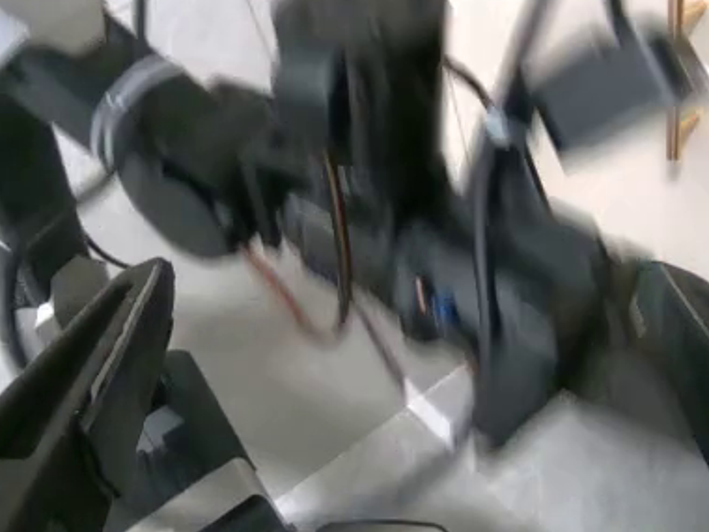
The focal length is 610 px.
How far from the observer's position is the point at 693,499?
80.5 cm

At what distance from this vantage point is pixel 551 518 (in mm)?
864

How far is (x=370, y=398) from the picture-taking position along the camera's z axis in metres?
1.08

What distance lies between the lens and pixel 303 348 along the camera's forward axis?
1.00 meters

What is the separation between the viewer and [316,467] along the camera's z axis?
3.634ft

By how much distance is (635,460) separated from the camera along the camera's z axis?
87.6 cm

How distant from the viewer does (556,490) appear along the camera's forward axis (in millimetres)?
892

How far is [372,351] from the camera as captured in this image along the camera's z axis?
1.06m

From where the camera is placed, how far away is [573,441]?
93.5 cm
